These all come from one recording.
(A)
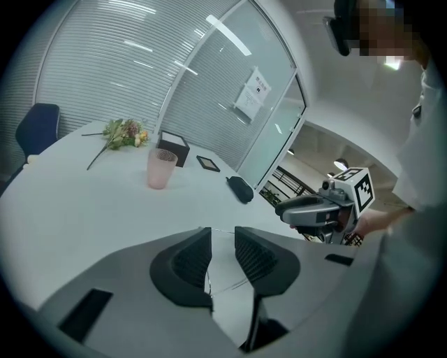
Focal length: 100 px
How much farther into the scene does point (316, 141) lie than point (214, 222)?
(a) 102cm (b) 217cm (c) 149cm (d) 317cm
(d)
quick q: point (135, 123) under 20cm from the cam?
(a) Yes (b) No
(b)
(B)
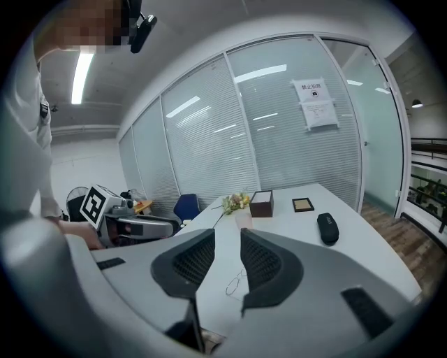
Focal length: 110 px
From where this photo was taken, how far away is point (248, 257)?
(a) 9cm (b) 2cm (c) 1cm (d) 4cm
(a)
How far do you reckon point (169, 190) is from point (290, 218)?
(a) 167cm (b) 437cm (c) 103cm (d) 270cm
(a)
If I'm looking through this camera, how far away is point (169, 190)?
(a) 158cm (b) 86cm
(a)
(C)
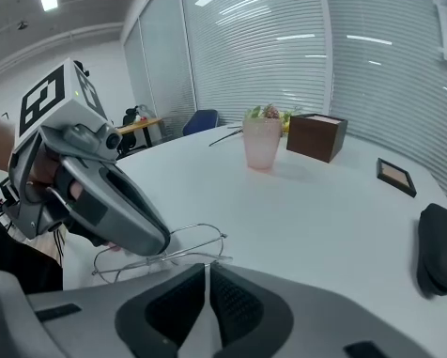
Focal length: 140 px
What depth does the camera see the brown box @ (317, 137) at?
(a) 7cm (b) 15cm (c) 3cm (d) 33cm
(d)
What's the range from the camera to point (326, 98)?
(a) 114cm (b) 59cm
(b)
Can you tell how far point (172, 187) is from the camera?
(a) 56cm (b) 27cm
(b)
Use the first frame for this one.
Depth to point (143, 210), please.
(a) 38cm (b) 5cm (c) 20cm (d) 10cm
(c)
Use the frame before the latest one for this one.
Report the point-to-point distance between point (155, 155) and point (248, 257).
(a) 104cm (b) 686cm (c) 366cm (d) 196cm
(d)
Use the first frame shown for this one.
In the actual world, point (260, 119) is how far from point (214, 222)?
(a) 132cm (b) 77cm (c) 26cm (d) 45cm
(a)
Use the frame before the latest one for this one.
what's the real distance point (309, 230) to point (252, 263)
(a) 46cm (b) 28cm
(a)
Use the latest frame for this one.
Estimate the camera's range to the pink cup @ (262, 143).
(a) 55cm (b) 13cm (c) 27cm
(c)
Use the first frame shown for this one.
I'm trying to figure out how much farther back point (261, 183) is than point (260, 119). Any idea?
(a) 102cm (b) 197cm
(a)
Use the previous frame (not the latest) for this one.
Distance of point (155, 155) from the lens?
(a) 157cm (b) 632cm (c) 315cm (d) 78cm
(a)
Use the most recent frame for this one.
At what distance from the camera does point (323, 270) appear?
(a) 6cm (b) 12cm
(b)
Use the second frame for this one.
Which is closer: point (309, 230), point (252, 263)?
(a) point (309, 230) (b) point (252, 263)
(b)
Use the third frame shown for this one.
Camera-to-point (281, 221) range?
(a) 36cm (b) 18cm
(b)
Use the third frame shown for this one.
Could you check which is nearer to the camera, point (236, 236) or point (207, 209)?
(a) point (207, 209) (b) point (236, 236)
(b)
